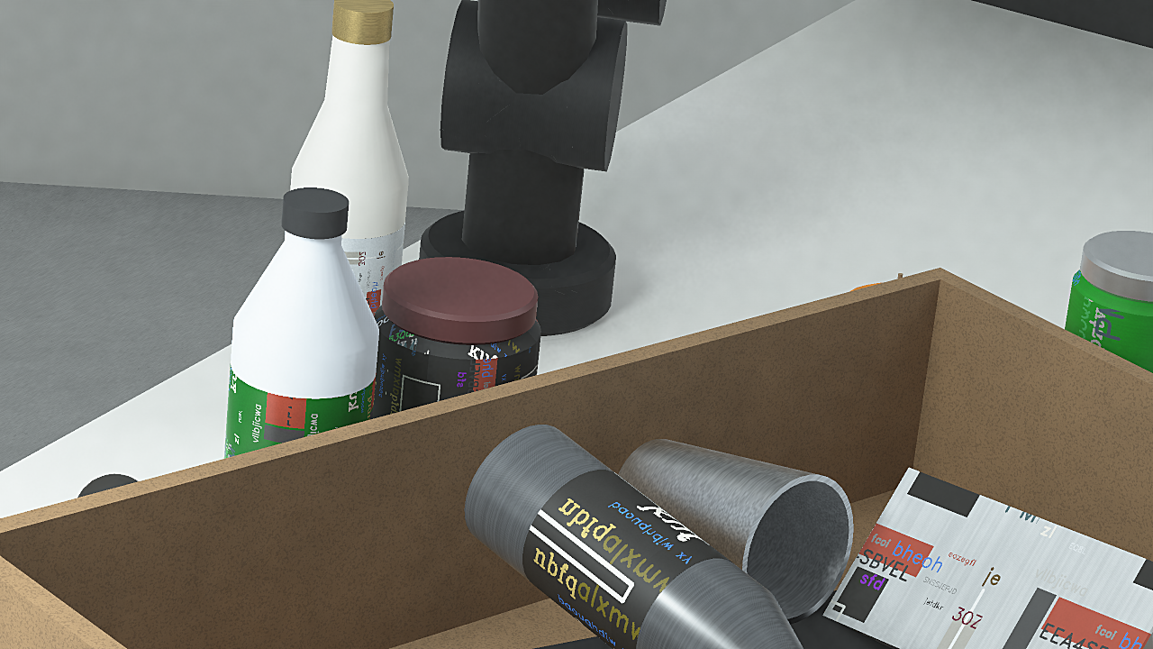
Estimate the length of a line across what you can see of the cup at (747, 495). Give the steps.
Physical size ≈ 9.4 cm
Edge pixels: (688, 444), (840, 577)
Size in the image = √((840 - 688)² + (577 - 444)²) = 202 px
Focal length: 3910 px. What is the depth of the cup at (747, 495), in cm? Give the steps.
Distance = focal length · physical size / size in the image = 3910 · 9.4 / 202 = 182.0 cm
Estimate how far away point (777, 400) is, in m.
1.945
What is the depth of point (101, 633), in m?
1.570
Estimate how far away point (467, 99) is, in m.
2.133
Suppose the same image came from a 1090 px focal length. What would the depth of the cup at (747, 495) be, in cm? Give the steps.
Distance = focal length · physical size / size in the image = 1090 · 9.4 / 202 = 50.7 cm
